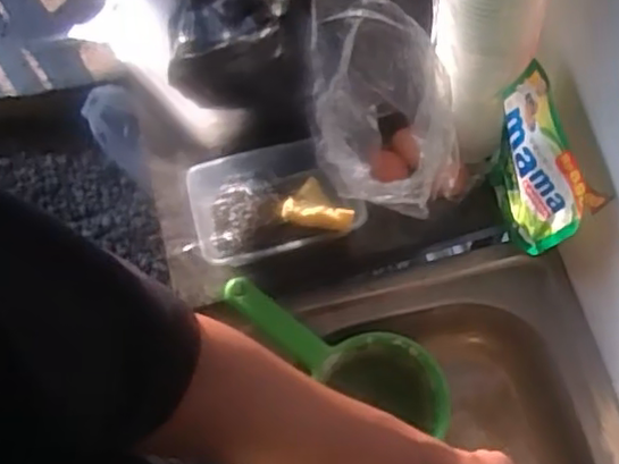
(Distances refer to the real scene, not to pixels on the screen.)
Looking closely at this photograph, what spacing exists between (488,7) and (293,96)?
27.3 cm

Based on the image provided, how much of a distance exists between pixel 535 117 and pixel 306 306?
1.093 feet

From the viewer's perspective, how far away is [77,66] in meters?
1.674

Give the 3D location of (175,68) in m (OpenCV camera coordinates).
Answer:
(-0.141, -0.177, 0.802)

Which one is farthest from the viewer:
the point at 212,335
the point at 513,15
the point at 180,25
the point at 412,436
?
the point at 180,25

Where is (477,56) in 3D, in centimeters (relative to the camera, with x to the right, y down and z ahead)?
(15.6, -16.3, 64.9)

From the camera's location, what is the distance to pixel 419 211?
0.717 meters

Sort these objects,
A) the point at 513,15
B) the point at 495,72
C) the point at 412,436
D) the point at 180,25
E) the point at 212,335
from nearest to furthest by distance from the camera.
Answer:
the point at 212,335 < the point at 412,436 < the point at 513,15 < the point at 495,72 < the point at 180,25

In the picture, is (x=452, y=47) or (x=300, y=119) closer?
(x=452, y=47)

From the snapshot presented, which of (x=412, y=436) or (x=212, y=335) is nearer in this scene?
(x=212, y=335)

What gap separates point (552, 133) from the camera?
0.625 metres

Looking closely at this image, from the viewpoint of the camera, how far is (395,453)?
0.521m

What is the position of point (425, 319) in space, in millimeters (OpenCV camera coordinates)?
(135, 101, 835)

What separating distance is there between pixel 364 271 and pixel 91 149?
0.926m

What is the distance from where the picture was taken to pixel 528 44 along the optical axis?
62.9 centimetres

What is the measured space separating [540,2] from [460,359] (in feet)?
1.485

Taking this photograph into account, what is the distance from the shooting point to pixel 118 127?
156.5 centimetres

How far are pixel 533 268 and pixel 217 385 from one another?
18.37 inches

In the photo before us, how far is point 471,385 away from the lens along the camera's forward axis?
34.35 inches

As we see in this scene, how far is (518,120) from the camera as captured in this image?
0.670 meters

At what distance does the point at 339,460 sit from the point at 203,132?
0.456 m

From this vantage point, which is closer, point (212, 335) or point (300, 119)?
point (212, 335)

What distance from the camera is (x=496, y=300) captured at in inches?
31.69
